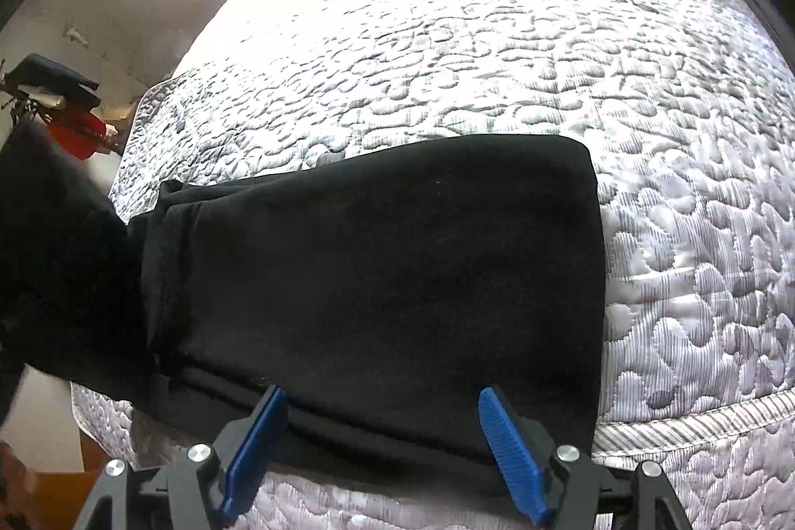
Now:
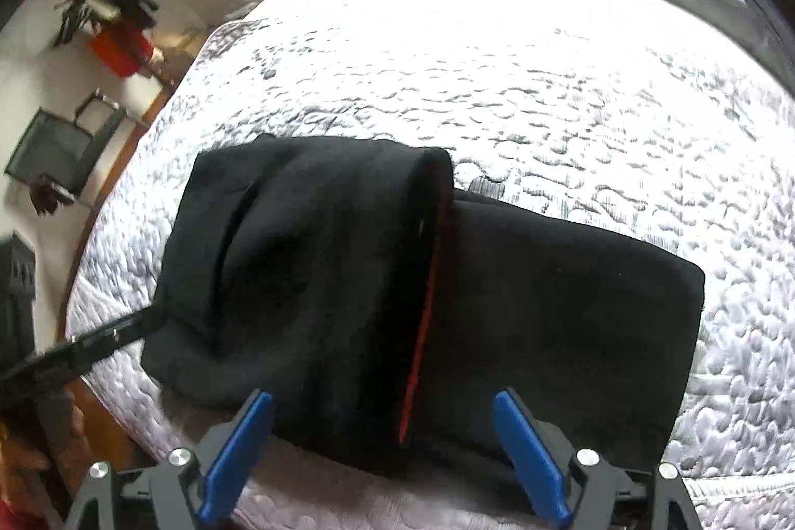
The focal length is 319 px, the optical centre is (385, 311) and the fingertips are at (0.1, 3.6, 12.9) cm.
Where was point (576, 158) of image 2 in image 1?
[417, 95]
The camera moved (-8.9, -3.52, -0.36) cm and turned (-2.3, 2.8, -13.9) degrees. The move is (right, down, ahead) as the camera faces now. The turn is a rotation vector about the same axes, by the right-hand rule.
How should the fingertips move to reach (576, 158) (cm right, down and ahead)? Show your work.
Match in image 1: (417, 95)
Lens distortion: too large to triangulate
Depth by eye: about 18.0 cm
Right of the camera: about 13.7 cm
Down from the camera: about -11.0 cm
From the fingertips = (right, down, depth) - fingertips = (13.7, -11.0, 18.0) - (0.1, 3.6, 12.9) = (13.6, -14.6, 5.1) cm
Between the fingers? no
